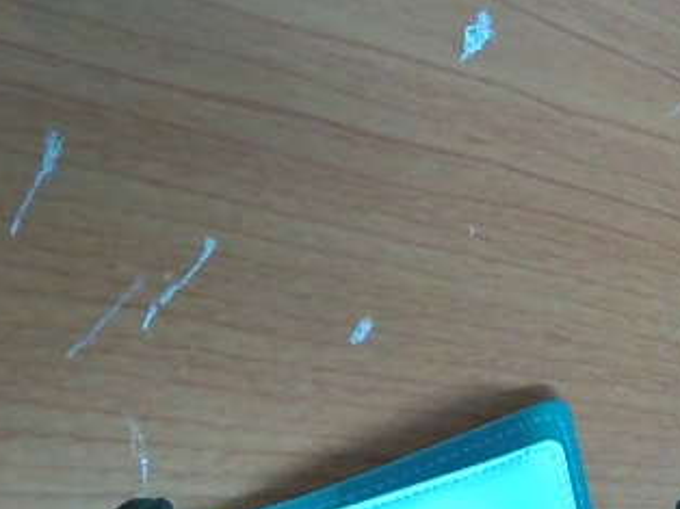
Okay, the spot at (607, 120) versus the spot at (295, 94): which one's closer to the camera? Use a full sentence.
The nearer to the camera, of the spot at (607, 120) and the spot at (295, 94), is the spot at (295, 94).
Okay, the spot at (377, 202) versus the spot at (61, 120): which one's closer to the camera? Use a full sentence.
The nearer to the camera, of the spot at (377, 202) and the spot at (61, 120), is the spot at (61, 120).
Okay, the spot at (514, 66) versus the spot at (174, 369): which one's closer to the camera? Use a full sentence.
The nearer to the camera, of the spot at (514, 66) and the spot at (174, 369), is the spot at (174, 369).
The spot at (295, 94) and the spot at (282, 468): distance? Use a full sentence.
The real-world distance between the spot at (295, 94) and the spot at (282, 468) is approximately 7.3 cm.
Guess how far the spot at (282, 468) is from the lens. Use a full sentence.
The distance from the camera to the spot at (282, 468) comes out to 16.3 cm.
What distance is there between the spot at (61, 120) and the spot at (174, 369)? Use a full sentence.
Measured in 3D, the distance from the spot at (61, 120) to the spot at (174, 369) is 4.8 cm.
